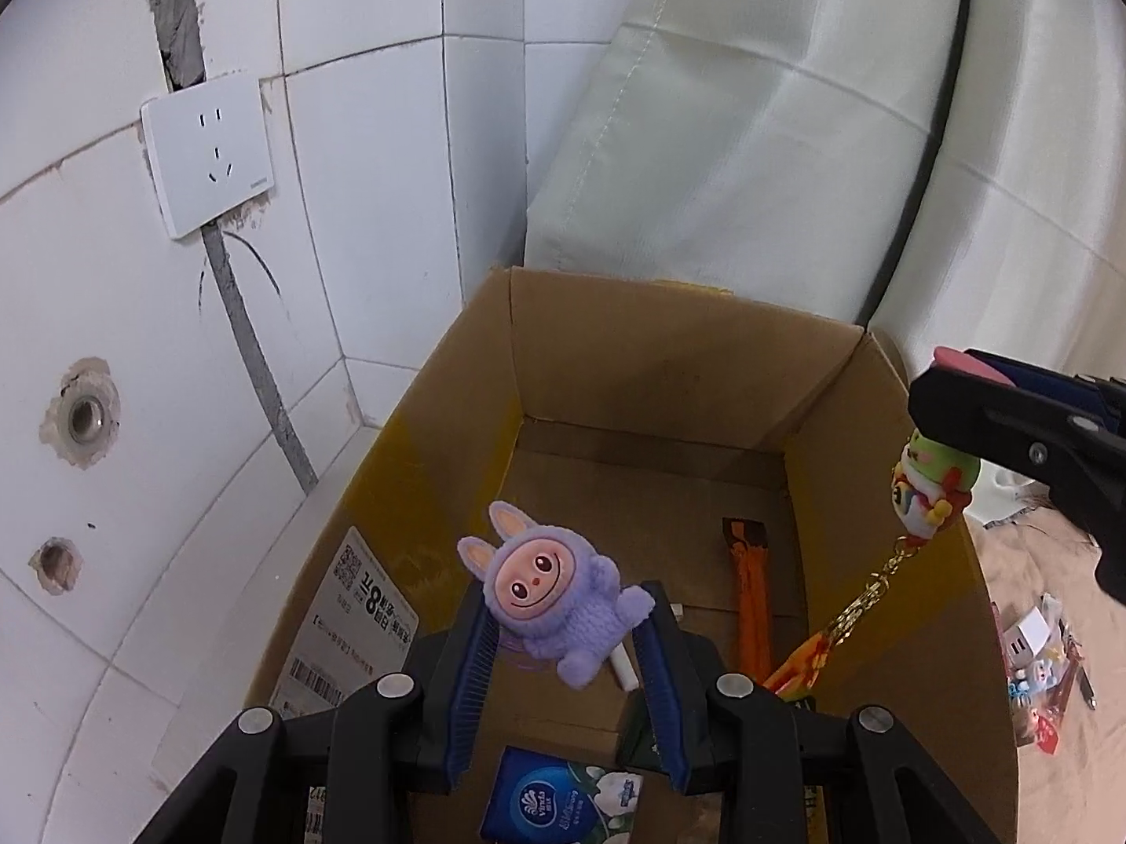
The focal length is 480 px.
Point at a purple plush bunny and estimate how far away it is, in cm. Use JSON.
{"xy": [549, 590], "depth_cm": 10.0}
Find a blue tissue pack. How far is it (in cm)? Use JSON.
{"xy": [549, 805], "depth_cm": 19.5}
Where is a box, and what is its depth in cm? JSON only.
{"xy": [636, 416], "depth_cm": 34.9}
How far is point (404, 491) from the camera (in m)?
0.201
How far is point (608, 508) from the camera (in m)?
0.357
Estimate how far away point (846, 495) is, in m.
0.255
